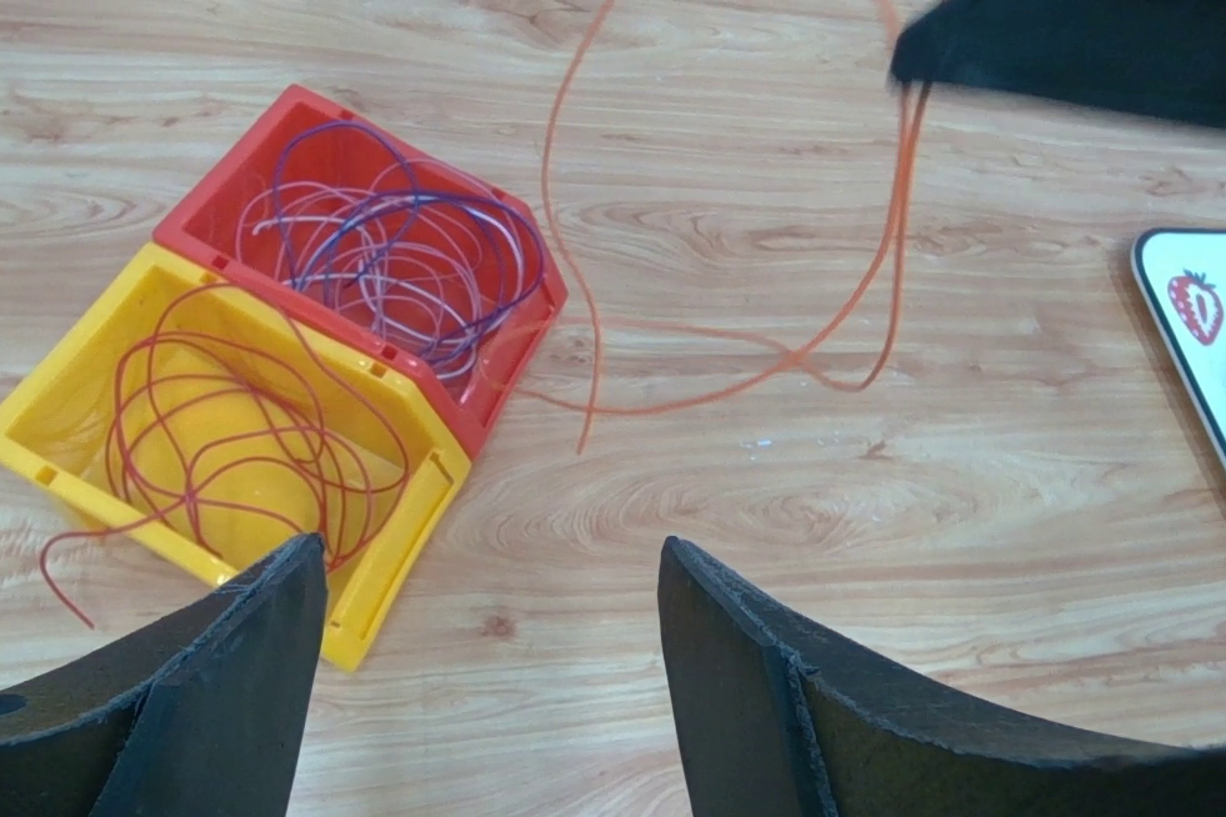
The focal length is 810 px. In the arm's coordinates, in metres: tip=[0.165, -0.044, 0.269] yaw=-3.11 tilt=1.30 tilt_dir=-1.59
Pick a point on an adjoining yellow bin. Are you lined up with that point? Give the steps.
Adjoining yellow bin: at (43, 432)
Where the gripper would land if lowered vertically: (394, 720)
Gap right in the image ≈ -0.161 m
Gap up in the image ≈ 0.104 m
Image right, in the arm's axes = (cos(yaw), sin(yaw)) = (cos(-3.11), sin(-3.11)) = (-1.000, -0.032)
Image up, in the arm's axes = (-sin(yaw), cos(yaw)) = (0.032, -1.000)
Move = gap right · image right + gap up · image up = -0.161 · (-1.000, -0.032) + 0.104 · (0.032, -1.000) = (0.164, -0.099) m
Target = tip + move = (0.165, -0.044) + (0.164, -0.099) = (0.329, -0.143) m
Distance to move = √(0.164² + (-0.099)²) = 0.192 m
Lined up (within 0.02 m)? 0.192 ≥ 0.02, so no
